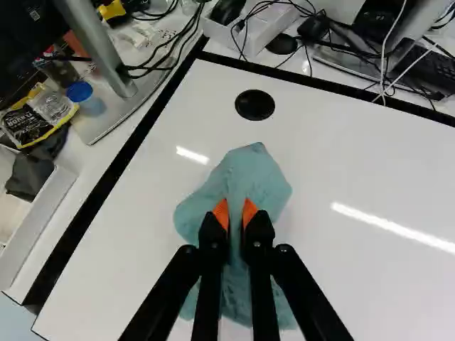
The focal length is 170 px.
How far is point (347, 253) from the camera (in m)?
0.256
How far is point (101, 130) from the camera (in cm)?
38.6
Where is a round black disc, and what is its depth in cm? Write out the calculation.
Location: (254, 104)
Edge pixels: (234, 105), (274, 105)
Span in the image = 274 - 234 = 40 px
Actual span ≈ 8.6 cm
Distance = focal length * actual span / span in the image = 170 * 8.6 / 40 = 36.5 cm
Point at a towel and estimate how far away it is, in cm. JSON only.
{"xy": [249, 177], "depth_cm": 17.0}
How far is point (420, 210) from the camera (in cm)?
28.5
